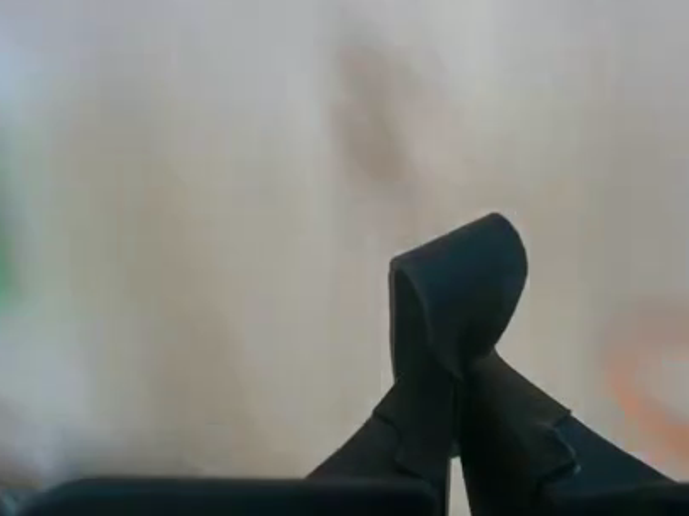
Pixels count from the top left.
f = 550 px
Would you say the spot at pixel (532, 449) lies more than 10 centimeters from where the camera is?
Answer:
No.
Depth to the spot at pixel (12, 144), please. Give it in centimeters.
Answer:
26.1 centimeters.
I'm trying to figure out if the spot at pixel (207, 220) or the spot at pixel (107, 312) is closer to the camera. Which?
Answer:
The spot at pixel (207, 220).
Measured from the camera, is the spot at pixel (463, 510) farther than the spot at pixel (359, 32)?
Answer:
Yes.
What is the distance between the spot at pixel (463, 510) and the spot at pixel (12, 144), measured point to point? Give it in centimeters.
Answer:
25.2 centimeters.
